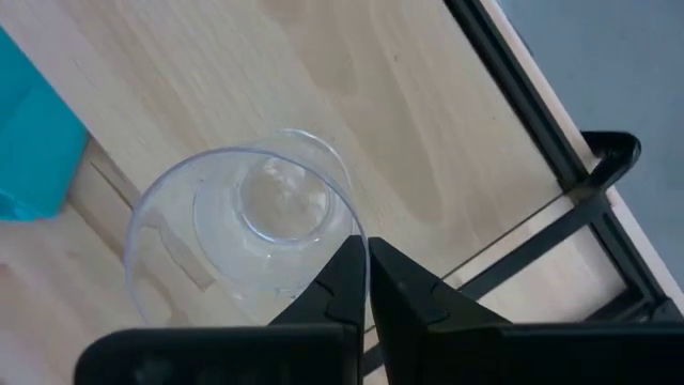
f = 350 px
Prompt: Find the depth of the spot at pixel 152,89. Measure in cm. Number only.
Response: 18.9

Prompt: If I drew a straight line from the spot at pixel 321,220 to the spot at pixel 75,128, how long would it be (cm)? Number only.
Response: 28.4

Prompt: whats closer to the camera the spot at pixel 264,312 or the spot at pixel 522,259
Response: spot at pixel 522,259

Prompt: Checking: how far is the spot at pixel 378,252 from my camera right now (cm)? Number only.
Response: 9.3

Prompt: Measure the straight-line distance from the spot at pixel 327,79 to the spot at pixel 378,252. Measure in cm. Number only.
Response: 12.7

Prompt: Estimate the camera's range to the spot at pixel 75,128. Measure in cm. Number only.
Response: 31.9

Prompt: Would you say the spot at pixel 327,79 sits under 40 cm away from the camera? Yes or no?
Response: Yes

